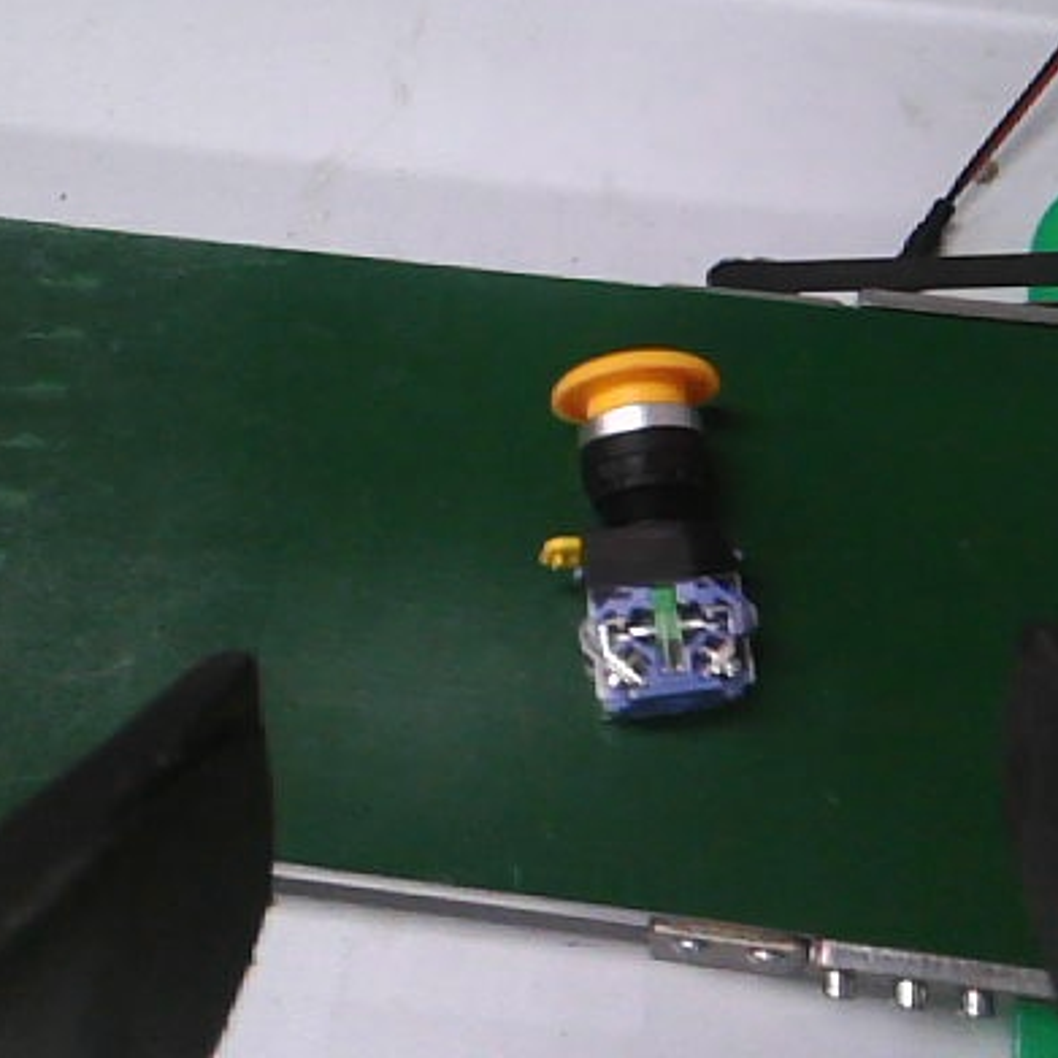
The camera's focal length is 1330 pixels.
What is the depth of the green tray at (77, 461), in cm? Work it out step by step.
Actual size ≈ 14.1 cm
Opposite edges: (426, 877), (488, 274)
Apparent size = √((488 − 426)² + (877 − 274)²) = 606 px
Distance = focal length × actual size ÷ apparent size = 1330 × 14.1 ÷ 606 = 30.9 cm
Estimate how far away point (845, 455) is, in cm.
31.4
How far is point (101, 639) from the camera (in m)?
0.29
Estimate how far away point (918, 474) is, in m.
0.31
